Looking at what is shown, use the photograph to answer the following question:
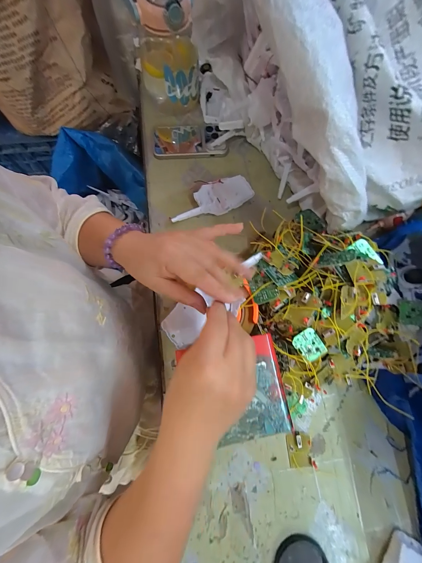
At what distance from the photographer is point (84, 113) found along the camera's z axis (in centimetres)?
73.9

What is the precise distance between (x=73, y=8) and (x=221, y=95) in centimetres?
59.3

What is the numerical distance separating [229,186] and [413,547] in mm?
582

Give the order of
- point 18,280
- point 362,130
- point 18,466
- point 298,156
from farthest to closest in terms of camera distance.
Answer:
1. point 298,156
2. point 362,130
3. point 18,280
4. point 18,466

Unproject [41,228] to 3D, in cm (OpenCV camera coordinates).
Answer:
(-18.6, -5.9, 25.1)

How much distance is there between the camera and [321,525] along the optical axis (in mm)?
303

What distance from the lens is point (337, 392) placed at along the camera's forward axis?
351mm

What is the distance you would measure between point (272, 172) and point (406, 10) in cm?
25.5

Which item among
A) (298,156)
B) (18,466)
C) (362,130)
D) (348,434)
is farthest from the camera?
(298,156)

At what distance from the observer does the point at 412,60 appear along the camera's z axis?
21.2 cm

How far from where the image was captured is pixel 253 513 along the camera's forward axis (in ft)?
0.993

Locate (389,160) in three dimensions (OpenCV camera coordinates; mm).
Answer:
(203, -138, 261)

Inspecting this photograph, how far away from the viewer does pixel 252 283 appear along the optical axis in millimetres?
317

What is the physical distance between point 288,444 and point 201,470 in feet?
0.624

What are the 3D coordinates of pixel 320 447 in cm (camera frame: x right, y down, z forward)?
(15.8, 23.8, 32.9)

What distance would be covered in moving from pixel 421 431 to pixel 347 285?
9.10 inches

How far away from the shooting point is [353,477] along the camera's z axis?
320 mm

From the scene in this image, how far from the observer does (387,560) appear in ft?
0.929

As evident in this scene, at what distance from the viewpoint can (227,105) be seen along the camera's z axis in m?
0.453

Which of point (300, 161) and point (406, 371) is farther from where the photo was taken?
point (300, 161)

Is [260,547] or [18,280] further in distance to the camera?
[260,547]

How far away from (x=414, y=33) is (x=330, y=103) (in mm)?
113
